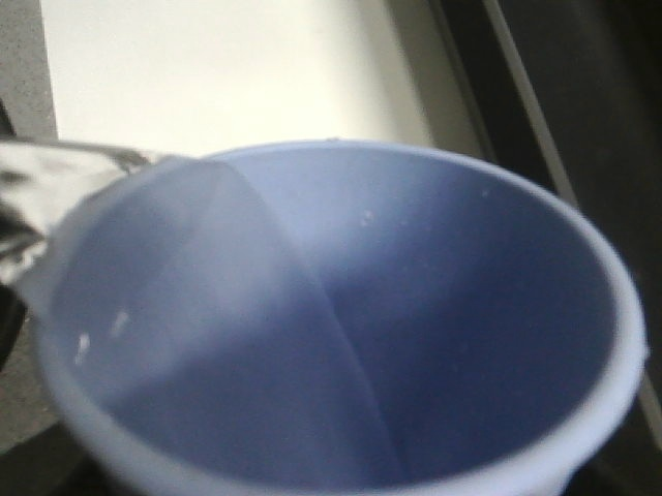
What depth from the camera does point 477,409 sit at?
11.8cm

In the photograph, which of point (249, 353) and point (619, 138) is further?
point (619, 138)

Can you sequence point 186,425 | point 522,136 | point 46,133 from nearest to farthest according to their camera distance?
1. point 186,425
2. point 522,136
3. point 46,133

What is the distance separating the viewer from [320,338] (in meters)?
0.141

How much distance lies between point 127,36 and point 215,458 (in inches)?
15.81

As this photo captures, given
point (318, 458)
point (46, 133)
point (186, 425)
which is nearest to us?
point (186, 425)

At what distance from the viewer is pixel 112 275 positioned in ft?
0.331

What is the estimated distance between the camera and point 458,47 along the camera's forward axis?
284 mm

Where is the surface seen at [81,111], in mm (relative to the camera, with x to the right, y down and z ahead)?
(-209, -104, 420)

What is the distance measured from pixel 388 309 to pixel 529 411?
1.92 inches

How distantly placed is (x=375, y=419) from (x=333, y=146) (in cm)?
7.7

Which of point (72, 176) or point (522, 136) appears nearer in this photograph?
point (72, 176)

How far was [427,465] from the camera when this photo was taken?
0.432 feet

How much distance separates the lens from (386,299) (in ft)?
0.459

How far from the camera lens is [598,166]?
277mm

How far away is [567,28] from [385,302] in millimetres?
239

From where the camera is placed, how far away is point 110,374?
9.5 cm

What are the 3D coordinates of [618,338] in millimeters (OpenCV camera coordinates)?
(42, 15, 75)

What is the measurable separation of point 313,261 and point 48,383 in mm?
78

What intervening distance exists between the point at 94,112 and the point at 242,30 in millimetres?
140

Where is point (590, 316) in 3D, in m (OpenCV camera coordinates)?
(0.044, 0.014, 0.087)

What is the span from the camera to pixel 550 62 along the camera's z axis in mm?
290

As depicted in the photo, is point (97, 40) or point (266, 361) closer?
point (266, 361)
